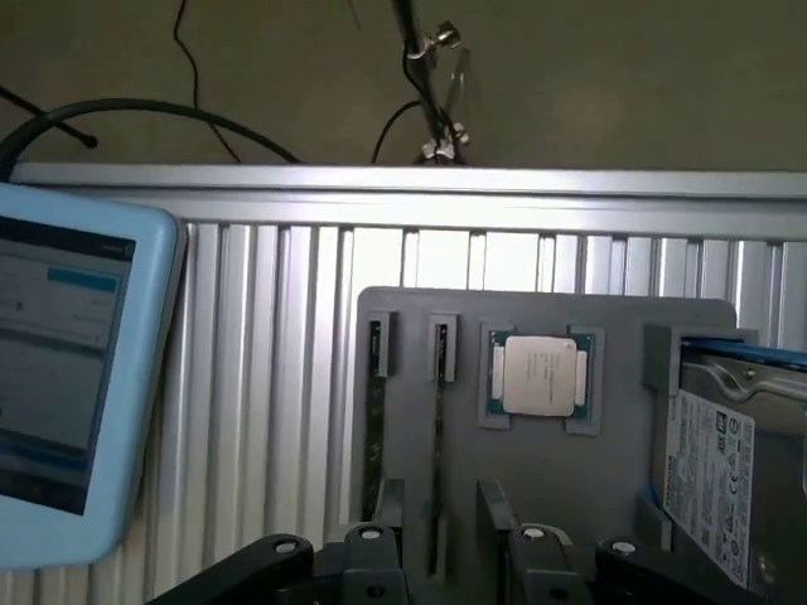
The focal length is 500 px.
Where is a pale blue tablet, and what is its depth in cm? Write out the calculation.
Location: (88, 265)
Opposite edges: (92, 199), (92, 560)
Span in the image = 560 − 199 = 361 px
Real span ≈ 20.9 cm
Distance from the camera = focal length × real span ÷ span in the image = 500 × 20.9 ÷ 361 = 28.9 cm
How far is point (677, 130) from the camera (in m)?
1.076
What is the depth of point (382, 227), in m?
0.298
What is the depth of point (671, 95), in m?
1.081
